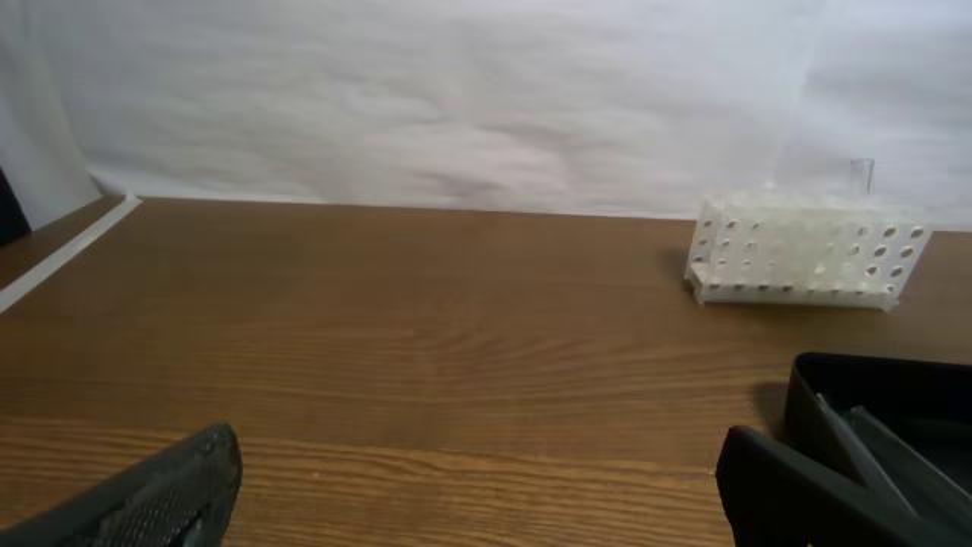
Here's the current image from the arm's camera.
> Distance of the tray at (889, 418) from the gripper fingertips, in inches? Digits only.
14.6
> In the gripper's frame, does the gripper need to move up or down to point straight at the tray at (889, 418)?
down
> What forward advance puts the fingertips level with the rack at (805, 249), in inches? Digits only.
13.1
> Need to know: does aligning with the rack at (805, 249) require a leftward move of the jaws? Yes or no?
No.
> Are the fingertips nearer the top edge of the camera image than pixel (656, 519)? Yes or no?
Yes.
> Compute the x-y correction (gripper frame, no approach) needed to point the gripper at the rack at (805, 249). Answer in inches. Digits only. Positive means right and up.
(11.1, -3.8)
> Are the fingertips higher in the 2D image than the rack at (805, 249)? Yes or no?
No.
